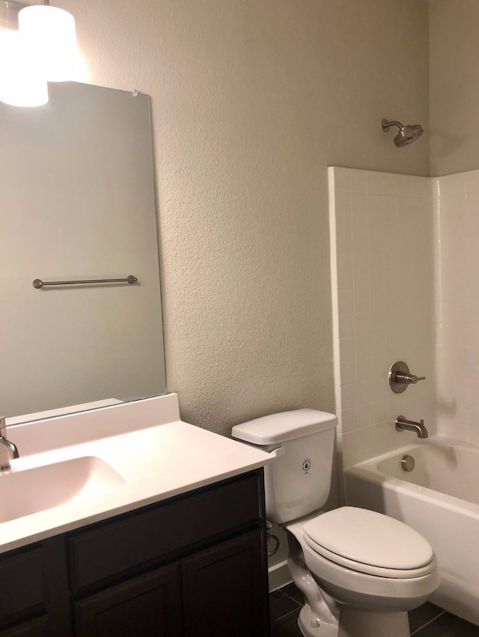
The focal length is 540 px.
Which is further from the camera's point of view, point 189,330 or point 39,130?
point 189,330

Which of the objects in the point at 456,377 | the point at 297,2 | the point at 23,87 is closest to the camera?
the point at 23,87

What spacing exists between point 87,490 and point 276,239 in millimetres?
1181

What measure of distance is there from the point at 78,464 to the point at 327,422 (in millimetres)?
932

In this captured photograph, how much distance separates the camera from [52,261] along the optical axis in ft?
5.27

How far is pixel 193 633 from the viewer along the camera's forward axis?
1330mm

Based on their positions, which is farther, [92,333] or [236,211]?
[236,211]

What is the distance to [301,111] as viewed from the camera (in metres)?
2.21

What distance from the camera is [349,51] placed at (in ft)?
7.78

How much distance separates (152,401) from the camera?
5.98 feet

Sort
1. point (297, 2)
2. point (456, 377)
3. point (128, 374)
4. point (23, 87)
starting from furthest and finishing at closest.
point (456, 377)
point (297, 2)
point (128, 374)
point (23, 87)

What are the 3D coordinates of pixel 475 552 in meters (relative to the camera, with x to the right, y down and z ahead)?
(0.83, 0.83, 1.89)

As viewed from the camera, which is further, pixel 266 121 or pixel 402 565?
pixel 266 121

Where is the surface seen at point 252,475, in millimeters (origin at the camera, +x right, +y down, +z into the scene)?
(36, 424, 1449)

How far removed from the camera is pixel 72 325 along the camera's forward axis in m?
1.65

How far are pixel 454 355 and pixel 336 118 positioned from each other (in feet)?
4.29

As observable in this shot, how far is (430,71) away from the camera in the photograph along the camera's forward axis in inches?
108

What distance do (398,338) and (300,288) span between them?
0.67 meters

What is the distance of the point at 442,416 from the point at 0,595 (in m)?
2.31

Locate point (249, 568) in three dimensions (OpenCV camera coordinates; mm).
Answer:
(28, 671, 1433)

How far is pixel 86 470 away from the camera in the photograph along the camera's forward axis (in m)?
1.52

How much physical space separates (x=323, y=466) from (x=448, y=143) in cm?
174

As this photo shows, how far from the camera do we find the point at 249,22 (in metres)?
2.02
